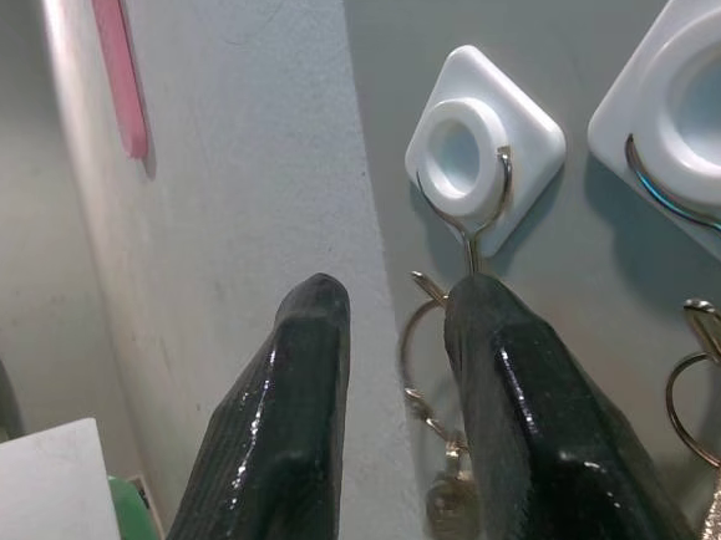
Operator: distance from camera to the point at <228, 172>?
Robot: The camera sees the point at <228, 172> at a depth of 32.3cm.
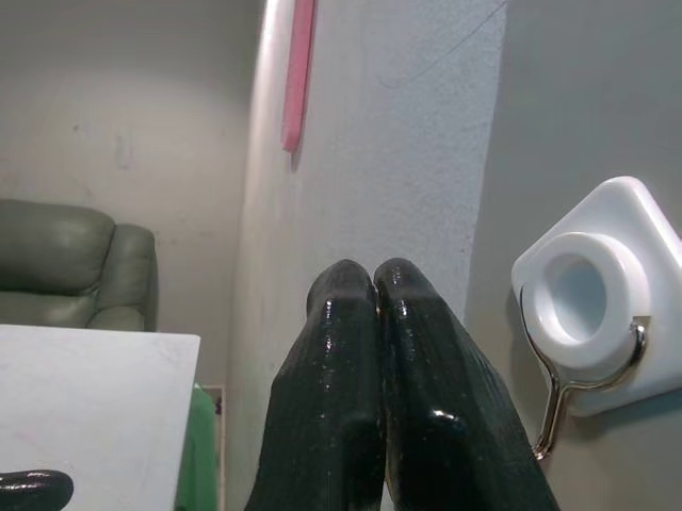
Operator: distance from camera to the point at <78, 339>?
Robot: The camera sees the point at <78, 339> at a depth of 88.1cm.
